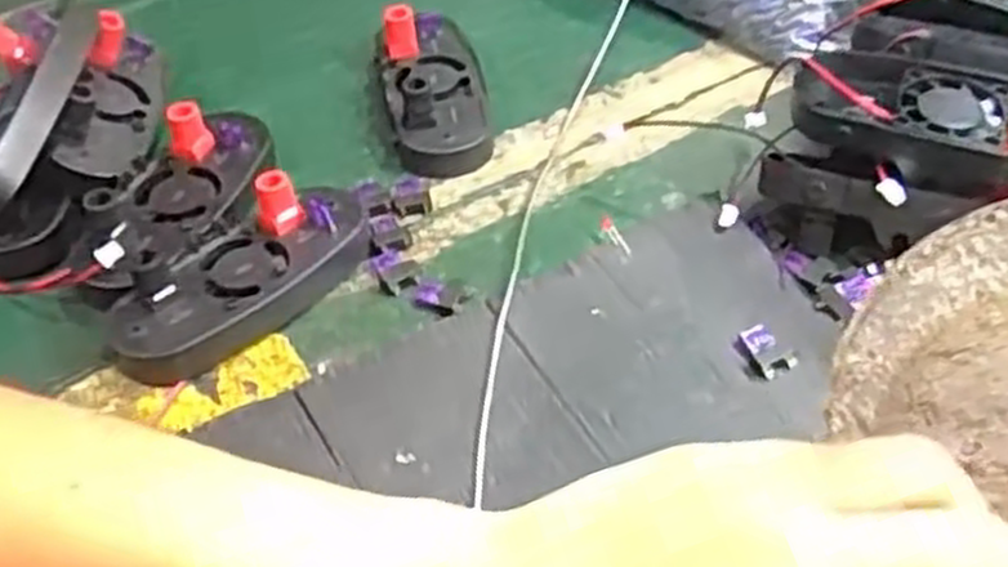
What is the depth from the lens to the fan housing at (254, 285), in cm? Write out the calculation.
Edges: (113, 361), (366, 213)
Actual size parallel to the image plane: about 11.7 cm
Apparent size = sqrt((366 - 113)^2 + (361 - 213)^2) = 293 px
Focal length: about 1030 px
Depth = focal length * actual size / apparent size = 1030 * 11.7 / 293 = 41.1 cm
